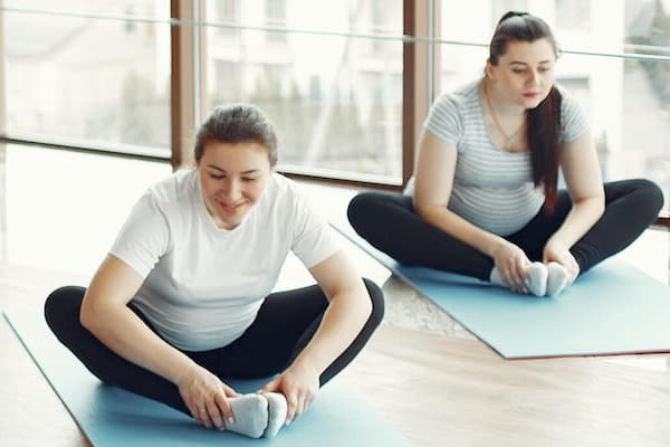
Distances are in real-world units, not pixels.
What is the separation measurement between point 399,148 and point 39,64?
8.04 feet

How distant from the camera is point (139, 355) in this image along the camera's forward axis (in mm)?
3312

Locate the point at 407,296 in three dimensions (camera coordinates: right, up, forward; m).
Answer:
(0.20, -0.20, 4.78)

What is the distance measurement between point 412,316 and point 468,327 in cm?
25

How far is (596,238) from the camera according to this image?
15.8 feet

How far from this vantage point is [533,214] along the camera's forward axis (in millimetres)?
4979

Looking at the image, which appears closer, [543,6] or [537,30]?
[537,30]

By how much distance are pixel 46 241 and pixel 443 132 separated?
61.0 inches

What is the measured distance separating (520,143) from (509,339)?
0.81 m

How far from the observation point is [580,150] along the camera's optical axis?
480 cm

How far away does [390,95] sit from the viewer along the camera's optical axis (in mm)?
6763

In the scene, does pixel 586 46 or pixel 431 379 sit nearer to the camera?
pixel 431 379

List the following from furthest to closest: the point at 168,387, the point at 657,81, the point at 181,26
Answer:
the point at 181,26
the point at 657,81
the point at 168,387

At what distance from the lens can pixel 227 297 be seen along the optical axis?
352 centimetres

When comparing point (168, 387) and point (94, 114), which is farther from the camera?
point (94, 114)

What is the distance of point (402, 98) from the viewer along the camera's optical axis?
21.8 ft

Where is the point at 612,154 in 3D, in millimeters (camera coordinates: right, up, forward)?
(991, 245, 6196)

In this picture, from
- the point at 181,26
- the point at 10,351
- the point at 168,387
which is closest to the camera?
the point at 168,387

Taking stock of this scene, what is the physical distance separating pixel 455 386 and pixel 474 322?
566mm

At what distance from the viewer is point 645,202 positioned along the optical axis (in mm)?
4910

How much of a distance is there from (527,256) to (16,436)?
199 cm

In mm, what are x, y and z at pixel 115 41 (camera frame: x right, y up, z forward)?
(-999, 826, 7901)

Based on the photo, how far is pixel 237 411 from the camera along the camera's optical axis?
327cm
